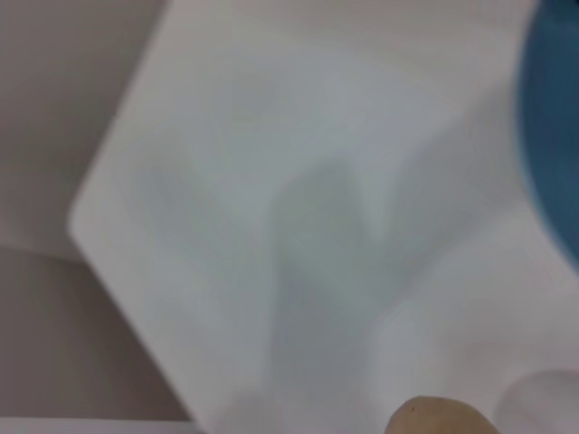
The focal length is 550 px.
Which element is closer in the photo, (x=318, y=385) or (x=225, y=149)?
(x=318, y=385)

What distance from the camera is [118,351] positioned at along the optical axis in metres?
1.40

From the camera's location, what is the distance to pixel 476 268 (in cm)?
29.2

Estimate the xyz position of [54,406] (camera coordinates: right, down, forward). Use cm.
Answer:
(-52.5, 41.1, 120.6)

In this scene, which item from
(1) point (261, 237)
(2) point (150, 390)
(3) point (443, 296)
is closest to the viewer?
(3) point (443, 296)

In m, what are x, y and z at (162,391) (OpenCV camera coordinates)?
(-0.343, 0.447, 1.419)

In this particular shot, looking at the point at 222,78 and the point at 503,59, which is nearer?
the point at 503,59

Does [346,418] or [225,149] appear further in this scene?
[225,149]

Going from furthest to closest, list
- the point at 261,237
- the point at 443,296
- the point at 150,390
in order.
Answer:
the point at 150,390 → the point at 261,237 → the point at 443,296

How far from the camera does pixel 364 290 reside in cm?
33.5

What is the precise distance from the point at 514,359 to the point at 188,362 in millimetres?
251

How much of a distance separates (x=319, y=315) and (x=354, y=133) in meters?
0.12

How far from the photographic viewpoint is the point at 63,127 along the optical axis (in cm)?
110.7

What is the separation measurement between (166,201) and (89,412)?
3.104 ft

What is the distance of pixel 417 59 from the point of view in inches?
13.89

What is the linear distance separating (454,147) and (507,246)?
0.07 meters

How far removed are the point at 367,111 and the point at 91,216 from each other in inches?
13.89

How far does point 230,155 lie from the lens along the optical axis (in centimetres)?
45.7

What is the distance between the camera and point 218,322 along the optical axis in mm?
415

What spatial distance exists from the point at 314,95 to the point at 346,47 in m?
0.04

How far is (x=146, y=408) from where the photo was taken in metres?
1.36

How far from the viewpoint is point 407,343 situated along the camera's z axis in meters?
0.31

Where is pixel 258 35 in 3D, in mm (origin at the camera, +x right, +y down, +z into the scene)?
(-32, -157, 473)
